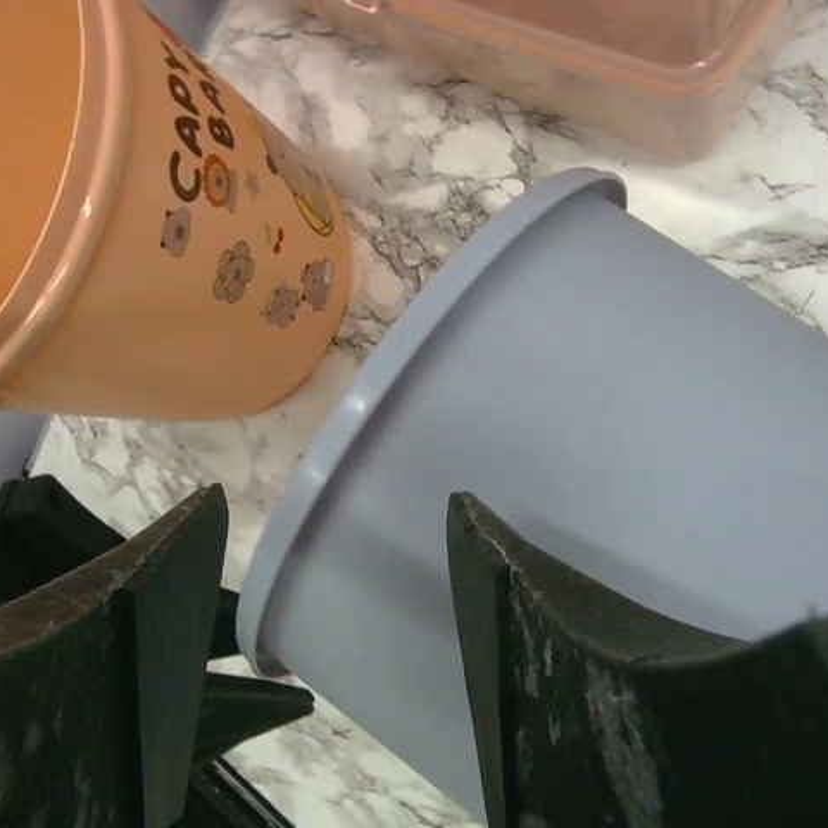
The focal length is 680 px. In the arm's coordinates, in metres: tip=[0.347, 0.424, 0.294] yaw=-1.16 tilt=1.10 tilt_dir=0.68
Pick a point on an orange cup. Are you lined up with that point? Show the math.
Orange cup: at (56, 223)
Going straight down, the gripper lands at: (370, 509)
Gap right in the image ≈ -0.130 m
Gap up in the image ≈ 0.108 m
Image right, in the arm's axes = (cos(yaw), sin(yaw)) = (cos(-1.16), sin(-1.16)) = (0.399, -0.917)
Image up, in the arm's axes = (-sin(yaw), cos(yaw)) = (0.917, 0.399)
Move = gap right × image right + gap up × image up = -0.130 × (0.399, -0.917) + 0.108 × (0.917, 0.399) = (0.047, 0.162) m
New position = tip + move = (0.347, 0.424) + (0.047, 0.162) = (0.394, 0.586) m
Length of the move = √(0.047² + 0.162²) = 0.169 m
Lined up (within 0.02 m)? 0.169 ≥ 0.02, so no
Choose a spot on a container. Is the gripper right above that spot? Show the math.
Container: at (661, 430)
Going straight down, the gripper lands at: (370, 509)
Gap right in the image ≈ 0.065 m
Gap up in the image ≈ 0.016 m
Image right, in the arm's axes = (cos(yaw), sin(yaw)) = (cos(-1.16), sin(-1.16)) = (0.399, -0.917)
Image up, in the arm's axes = (-sin(yaw), cos(yaw)) = (0.917, 0.399)
Move = gap right × image right + gap up × image up = 0.065 × (0.399, -0.917) + 0.016 × (0.917, 0.399) = (0.041, -0.053) m
New position = tip + move = (0.347, 0.424) + (0.041, -0.053) = (0.388, 0.371) m
Length of the move = √(0.041² + (-0.053)²) = 0.067 m
Lined up (within 0.02 m)? 0.067 ≥ 0.02, so no
